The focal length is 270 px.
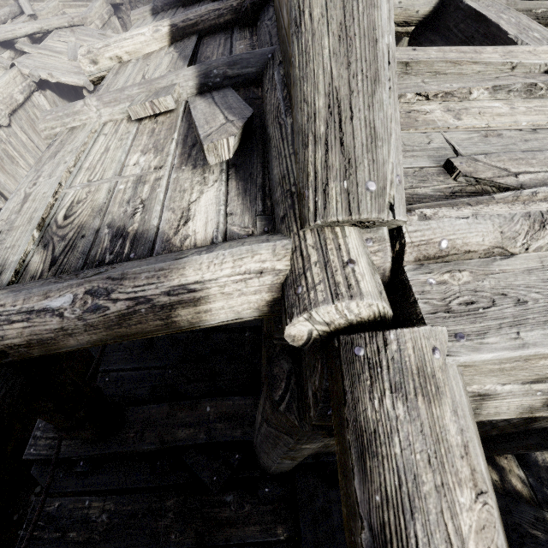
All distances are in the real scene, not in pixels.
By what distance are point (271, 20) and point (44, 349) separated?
11.6 feet

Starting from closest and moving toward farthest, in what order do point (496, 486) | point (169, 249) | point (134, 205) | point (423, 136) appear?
point (169, 249) < point (134, 205) < point (423, 136) < point (496, 486)

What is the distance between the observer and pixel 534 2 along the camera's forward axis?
12.5 feet

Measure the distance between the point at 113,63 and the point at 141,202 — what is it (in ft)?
11.1

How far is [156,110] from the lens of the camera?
93.6 inches

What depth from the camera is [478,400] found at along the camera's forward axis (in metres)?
1.21

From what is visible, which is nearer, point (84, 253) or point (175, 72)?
point (84, 253)

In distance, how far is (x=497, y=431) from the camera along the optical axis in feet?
8.31

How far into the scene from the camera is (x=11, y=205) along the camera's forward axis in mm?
2027

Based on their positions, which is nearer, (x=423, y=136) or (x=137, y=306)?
(x=137, y=306)

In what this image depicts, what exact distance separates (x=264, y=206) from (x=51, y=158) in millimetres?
2100

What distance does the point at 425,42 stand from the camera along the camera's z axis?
401cm

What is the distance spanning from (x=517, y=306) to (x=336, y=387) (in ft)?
2.30

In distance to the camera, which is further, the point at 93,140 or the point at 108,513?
the point at 108,513

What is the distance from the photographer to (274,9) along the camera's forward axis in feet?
9.74

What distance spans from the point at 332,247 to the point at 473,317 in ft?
1.77

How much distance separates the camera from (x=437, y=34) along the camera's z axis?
387 cm

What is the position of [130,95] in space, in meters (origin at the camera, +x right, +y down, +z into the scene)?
(-1.35, -1.67, 2.57)

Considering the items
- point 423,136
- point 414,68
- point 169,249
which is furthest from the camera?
point 414,68

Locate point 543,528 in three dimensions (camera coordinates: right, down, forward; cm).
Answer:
(278, 263, 282)

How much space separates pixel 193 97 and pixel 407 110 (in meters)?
1.83

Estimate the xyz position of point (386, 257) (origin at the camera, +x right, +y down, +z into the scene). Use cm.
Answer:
(46, -7, 113)

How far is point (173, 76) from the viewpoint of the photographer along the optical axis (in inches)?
99.9
